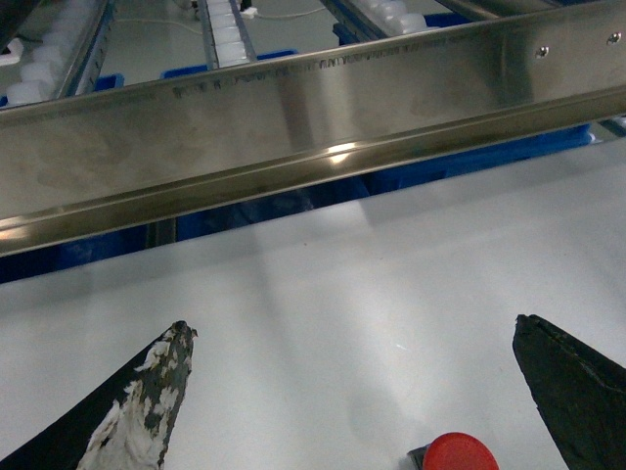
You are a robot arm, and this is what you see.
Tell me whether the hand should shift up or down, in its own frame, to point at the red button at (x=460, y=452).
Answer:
The gripper should go down.
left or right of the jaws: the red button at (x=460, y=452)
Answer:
From what I can see, right.
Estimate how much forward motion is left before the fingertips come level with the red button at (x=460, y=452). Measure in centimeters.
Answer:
Around 4.1 cm forward.
